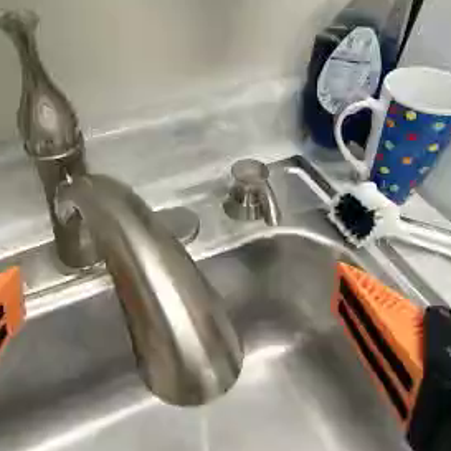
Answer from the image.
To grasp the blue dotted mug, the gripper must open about 8.5 centimeters.
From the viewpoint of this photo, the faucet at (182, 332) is 17.9 centimeters away.
